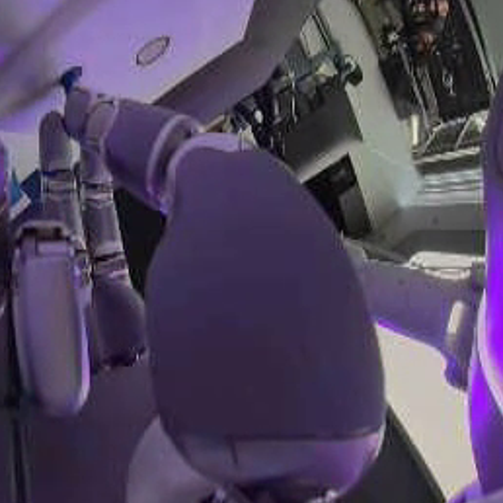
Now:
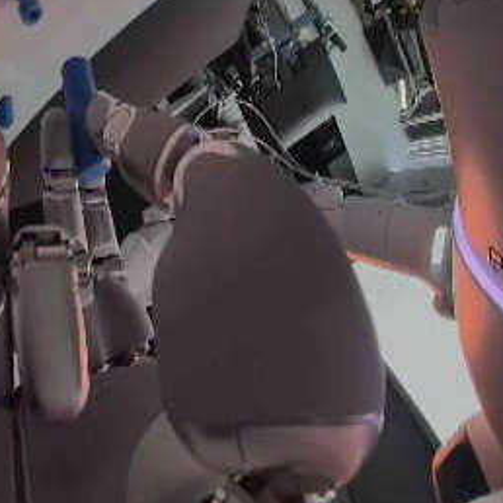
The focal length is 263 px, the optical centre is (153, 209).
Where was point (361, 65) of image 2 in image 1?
[376, 99]
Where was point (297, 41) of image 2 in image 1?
[315, 76]
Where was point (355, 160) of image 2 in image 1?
[368, 200]
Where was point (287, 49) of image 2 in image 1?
[305, 83]
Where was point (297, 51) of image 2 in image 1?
[315, 86]
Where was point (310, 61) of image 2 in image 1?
[328, 97]
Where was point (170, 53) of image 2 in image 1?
[203, 105]
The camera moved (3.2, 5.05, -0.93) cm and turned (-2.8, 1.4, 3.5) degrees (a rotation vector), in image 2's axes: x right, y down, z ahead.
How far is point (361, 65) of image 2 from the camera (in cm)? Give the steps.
Same point in image 1: (376, 99)
Lens distortion: too large to triangulate
Depth ≈ 221.5 cm
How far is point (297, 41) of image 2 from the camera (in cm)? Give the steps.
Same point in image 1: (315, 76)
Lens distortion: too large to triangulate
Depth ≈ 122.2 cm
